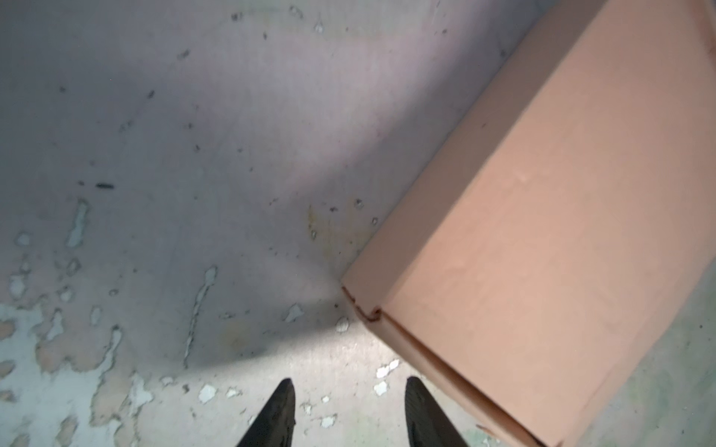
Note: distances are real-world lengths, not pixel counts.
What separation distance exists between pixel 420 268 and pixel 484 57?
0.104 m

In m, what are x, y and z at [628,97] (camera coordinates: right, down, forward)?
(0.094, -0.046, 0.084)

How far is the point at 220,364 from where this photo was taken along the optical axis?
0.356 ft

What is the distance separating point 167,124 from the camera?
3.56 inches

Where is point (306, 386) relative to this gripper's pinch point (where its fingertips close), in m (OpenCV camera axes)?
(-0.019, 0.012, 0.026)

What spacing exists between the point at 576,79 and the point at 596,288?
0.226 ft

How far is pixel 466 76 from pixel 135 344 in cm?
17.6

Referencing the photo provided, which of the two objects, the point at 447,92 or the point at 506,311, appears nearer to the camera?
the point at 506,311

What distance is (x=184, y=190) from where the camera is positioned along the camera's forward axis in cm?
9.5

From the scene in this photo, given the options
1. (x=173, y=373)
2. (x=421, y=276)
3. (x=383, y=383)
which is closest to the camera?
(x=421, y=276)

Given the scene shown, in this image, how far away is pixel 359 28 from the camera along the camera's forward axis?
10.1 cm

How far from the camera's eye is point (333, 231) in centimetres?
11.1

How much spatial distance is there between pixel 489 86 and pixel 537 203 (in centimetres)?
6.5

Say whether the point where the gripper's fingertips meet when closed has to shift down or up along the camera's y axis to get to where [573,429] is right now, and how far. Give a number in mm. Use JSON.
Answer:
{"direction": "down", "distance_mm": 21}

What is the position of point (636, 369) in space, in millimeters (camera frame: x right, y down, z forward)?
(208, 84, 181)

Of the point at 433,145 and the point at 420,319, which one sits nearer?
the point at 420,319

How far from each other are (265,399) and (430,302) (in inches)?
3.50

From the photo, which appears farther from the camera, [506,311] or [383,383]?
[383,383]

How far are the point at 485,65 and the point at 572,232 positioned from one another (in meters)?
0.080

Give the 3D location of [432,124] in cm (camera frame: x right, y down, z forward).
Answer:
(3.8, -5.1, 11.4)

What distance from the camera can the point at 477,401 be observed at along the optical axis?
9.0cm

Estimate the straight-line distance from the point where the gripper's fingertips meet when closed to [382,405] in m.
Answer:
0.051

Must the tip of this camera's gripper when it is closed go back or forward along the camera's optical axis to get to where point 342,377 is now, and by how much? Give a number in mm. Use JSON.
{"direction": "forward", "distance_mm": 30}

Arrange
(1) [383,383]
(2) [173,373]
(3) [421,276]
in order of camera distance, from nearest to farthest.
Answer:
(3) [421,276] < (2) [173,373] < (1) [383,383]

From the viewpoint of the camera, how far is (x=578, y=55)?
78mm

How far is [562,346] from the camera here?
9.5cm

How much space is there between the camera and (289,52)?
0.315 ft
